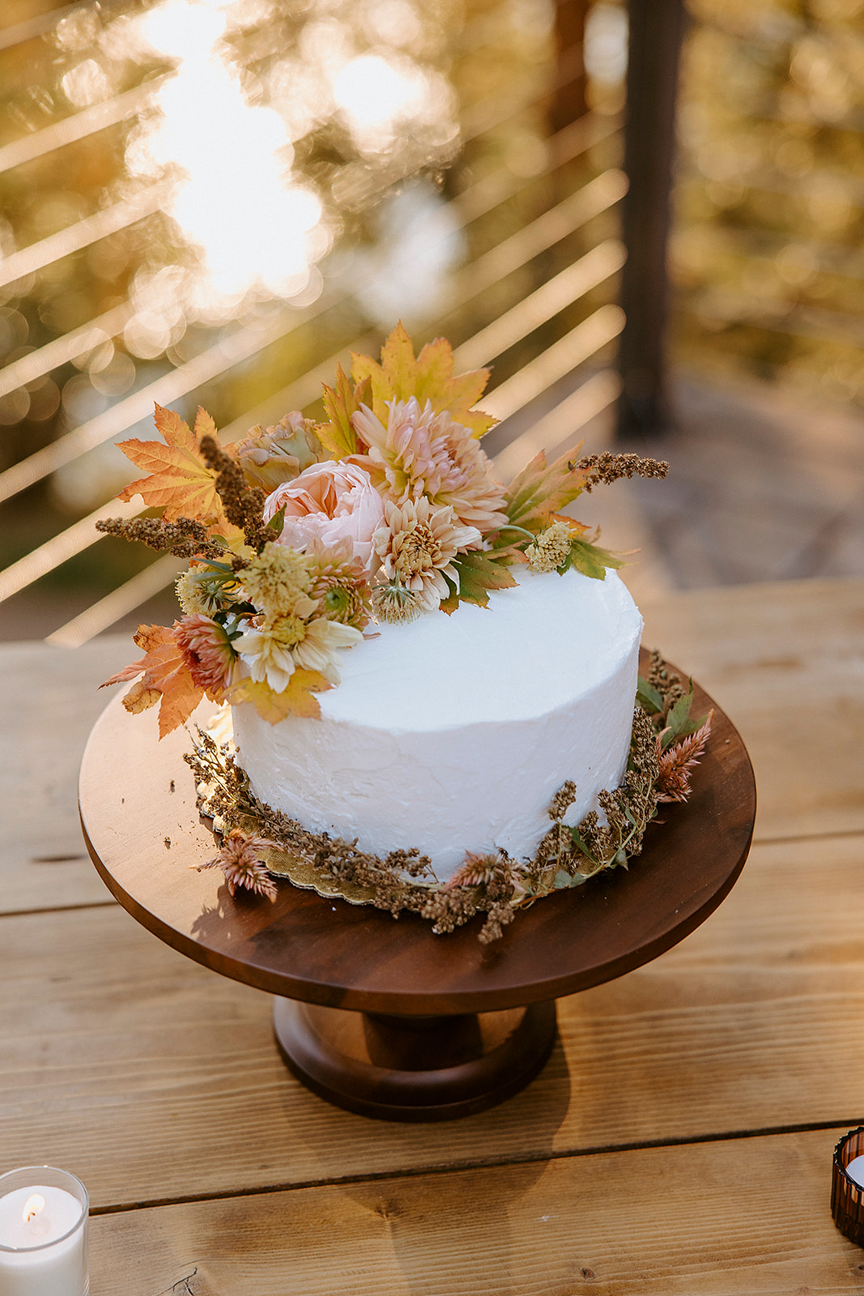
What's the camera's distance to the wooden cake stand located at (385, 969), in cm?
Estimated at 79.2 cm.

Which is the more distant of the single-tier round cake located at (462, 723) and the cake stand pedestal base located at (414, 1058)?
I'd go with the cake stand pedestal base.

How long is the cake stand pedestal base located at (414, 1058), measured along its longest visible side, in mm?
About 142 mm, I think.

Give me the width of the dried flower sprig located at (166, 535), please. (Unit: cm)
Best guess: 1.3 cm.

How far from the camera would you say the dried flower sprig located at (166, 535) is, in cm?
I'd estimate 81.8 cm.

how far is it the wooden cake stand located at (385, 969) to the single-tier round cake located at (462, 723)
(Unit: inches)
roughly 4.6 in

